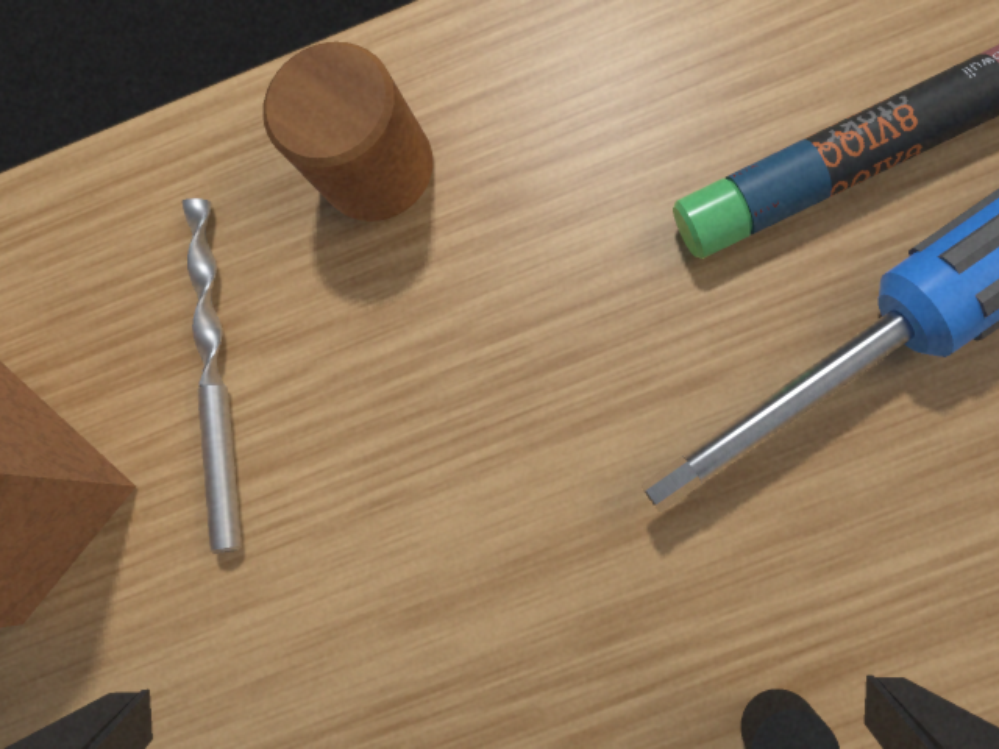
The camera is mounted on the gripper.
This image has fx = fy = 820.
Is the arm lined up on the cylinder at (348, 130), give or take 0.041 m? Nope
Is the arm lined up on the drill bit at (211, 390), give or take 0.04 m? Nope
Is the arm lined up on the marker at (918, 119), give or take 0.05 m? Nope
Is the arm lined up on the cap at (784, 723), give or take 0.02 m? Nope
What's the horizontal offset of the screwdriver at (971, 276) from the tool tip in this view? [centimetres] From here, 8 cm right.
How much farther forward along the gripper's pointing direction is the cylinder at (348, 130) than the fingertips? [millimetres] 50 mm.
